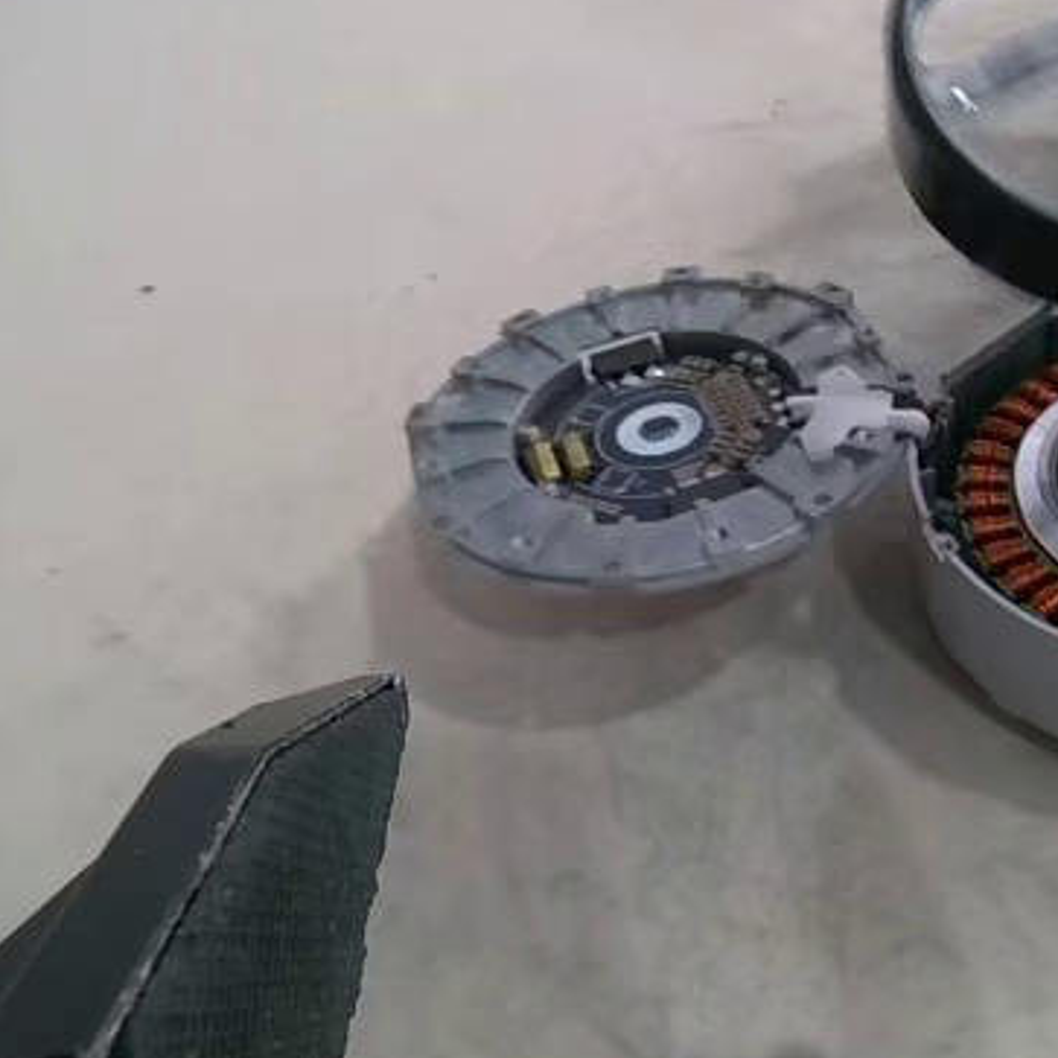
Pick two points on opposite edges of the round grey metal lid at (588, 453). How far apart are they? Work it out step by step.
Real size ~ 9.0 cm
Opposite edges: (417, 498), (899, 373)
Size in the image = sqrt((899 - 417)**2 + (498 - 373)**2) = 498 px
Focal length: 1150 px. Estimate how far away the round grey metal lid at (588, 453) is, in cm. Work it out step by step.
Distance = focal length * real size / size in the image = 1150 * 9.0 / 498 = 20.8 cm
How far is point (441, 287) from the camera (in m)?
0.316
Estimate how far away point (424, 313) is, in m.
0.309
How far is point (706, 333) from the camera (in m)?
0.228
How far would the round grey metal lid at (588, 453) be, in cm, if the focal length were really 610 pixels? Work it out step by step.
Distance = focal length * real size / size in the image = 610 * 9.0 / 498 = 11.0 cm
